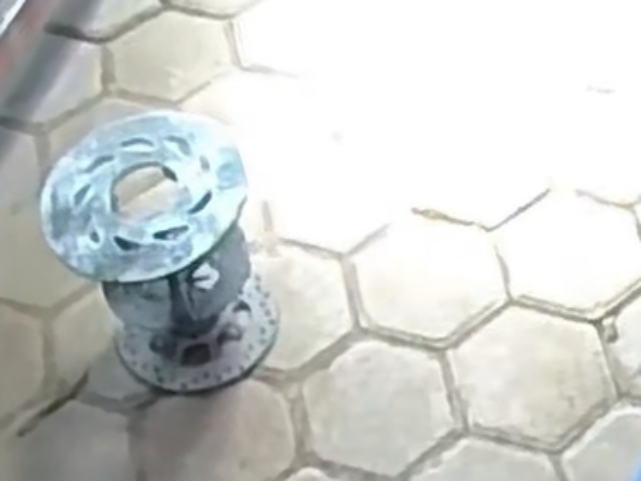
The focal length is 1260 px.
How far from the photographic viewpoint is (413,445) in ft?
5.09

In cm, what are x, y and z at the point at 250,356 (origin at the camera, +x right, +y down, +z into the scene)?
(-9.0, 15.0, 162.9)

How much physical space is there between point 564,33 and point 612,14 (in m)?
0.09

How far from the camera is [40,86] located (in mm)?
1881

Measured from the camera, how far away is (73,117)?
6.194 feet

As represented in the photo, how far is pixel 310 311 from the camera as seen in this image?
1665 mm

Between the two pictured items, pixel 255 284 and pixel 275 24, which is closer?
pixel 255 284

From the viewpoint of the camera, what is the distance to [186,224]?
56.52 inches

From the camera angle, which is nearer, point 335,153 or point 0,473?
point 0,473

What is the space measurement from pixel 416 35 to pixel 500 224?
367 millimetres

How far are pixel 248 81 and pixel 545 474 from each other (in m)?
0.73

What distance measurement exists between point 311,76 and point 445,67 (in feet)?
0.66

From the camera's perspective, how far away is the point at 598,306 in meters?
1.64

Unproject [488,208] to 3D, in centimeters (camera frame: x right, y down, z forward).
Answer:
(23.3, -4.4, 173.1)

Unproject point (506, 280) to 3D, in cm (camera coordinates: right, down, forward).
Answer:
(24.8, 5.4, 166.8)

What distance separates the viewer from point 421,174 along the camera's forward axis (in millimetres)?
1768

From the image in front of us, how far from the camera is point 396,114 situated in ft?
5.95

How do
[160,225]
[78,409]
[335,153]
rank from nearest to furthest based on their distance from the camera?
[160,225] < [78,409] < [335,153]

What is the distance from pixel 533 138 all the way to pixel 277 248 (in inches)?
16.01

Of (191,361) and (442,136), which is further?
(442,136)

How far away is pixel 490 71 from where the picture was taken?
188.0 cm

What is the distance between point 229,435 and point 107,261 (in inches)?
11.84

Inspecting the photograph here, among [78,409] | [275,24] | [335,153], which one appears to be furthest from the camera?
[275,24]
